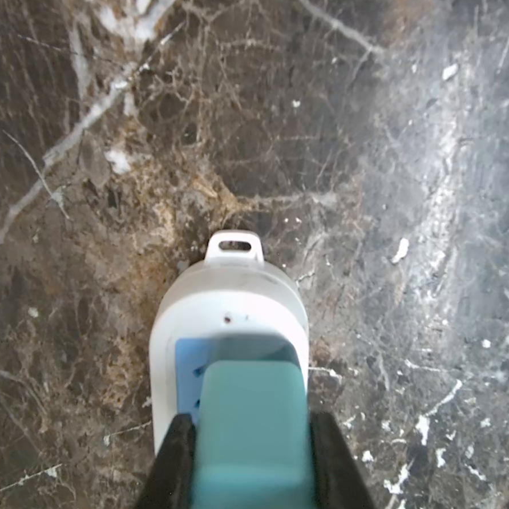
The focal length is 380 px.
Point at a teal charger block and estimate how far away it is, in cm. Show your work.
Pixel: (254, 492)
Edges: (194, 459), (312, 459)
Apparent size = 312 − 194 = 118 px
Real size ≈ 2.3 cm
Distance = focal length × real size / apparent size = 380 × 2.3 / 118 = 7.4 cm
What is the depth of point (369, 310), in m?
0.14
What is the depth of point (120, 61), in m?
0.12
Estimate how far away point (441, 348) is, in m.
0.15
